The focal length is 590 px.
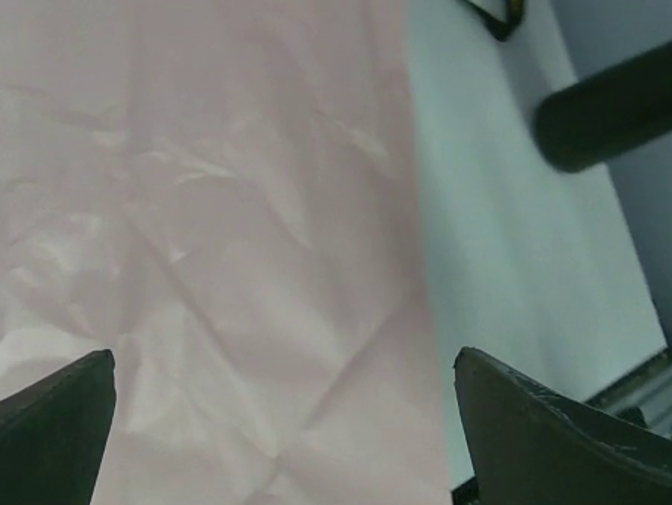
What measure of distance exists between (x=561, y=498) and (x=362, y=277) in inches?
15.23

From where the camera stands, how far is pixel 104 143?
14.59 inches

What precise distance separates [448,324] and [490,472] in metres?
0.410

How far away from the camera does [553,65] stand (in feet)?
2.485

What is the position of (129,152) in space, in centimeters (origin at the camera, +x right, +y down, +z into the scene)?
(-13.7, -6.6, 38.1)

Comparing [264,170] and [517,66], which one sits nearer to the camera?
[264,170]

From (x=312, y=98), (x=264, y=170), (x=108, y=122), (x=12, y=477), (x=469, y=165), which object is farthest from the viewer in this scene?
(x=469, y=165)

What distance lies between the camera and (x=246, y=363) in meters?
0.392

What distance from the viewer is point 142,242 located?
0.368m

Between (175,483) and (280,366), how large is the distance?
0.108 metres

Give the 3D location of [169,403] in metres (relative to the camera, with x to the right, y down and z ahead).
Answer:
(-0.103, 0.094, 0.350)

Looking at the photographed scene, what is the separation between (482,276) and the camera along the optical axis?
573 mm

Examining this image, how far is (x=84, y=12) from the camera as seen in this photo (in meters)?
0.387

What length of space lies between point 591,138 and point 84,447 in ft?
2.171

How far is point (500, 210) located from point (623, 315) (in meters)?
0.229

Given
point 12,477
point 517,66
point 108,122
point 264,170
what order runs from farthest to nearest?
point 517,66 > point 264,170 > point 108,122 > point 12,477

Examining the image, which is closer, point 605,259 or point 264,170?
point 264,170

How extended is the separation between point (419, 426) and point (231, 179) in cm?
24.7

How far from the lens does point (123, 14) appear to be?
1.331 ft

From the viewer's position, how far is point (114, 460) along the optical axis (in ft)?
1.049

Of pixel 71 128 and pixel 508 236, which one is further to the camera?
pixel 508 236

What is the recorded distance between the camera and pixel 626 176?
84.4cm

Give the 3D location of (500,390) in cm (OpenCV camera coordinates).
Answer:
(3.3, 2.8, 11.8)
